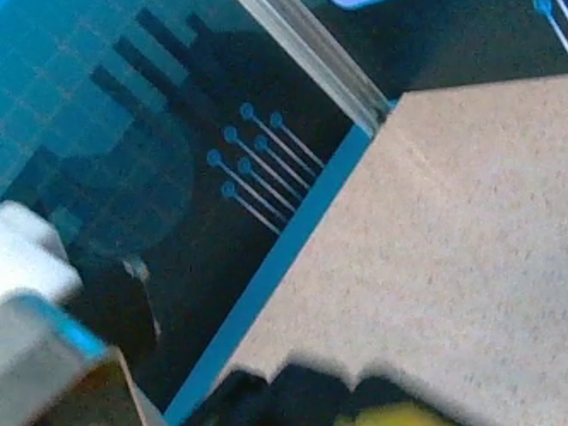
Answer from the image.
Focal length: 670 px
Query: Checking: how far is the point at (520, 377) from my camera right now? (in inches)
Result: 18.8 in.
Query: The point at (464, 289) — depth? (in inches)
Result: 22.6 in.
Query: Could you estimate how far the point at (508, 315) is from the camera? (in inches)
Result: 20.5 in.
